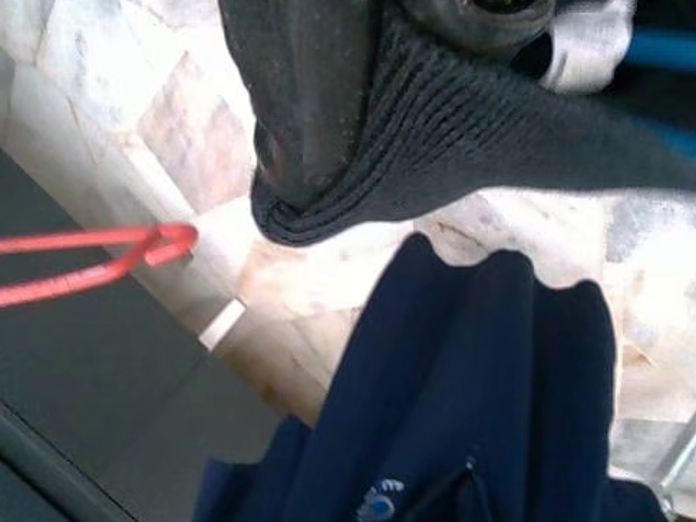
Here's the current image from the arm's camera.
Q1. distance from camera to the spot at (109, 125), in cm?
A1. 115.5 cm

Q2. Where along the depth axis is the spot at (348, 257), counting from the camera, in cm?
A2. 110.4 cm

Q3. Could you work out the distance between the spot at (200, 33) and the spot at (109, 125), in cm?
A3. 32.6 cm

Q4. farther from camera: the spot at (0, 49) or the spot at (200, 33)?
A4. The spot at (0, 49)

